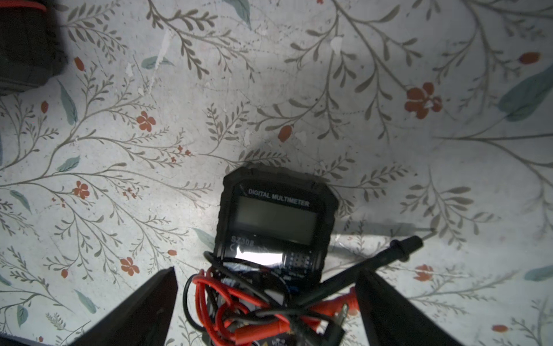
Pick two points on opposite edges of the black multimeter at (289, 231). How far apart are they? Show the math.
Actual span ≈ 6.8 cm
Edges: (218, 214), (329, 241)
Span in the image = √((329 - 218)² + (241 - 214)²) = 114 px
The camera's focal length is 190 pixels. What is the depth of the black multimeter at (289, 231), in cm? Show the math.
Depth = focal length · actual span / span in the image = 190 · 6.8 / 114 = 11.3 cm
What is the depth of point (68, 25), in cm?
14.5
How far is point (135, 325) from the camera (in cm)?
6.8
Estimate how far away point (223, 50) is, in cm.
13.0
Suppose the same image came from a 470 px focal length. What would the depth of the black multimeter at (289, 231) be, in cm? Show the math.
Depth = focal length · actual span / span in the image = 470 · 6.8 / 114 = 28.0 cm
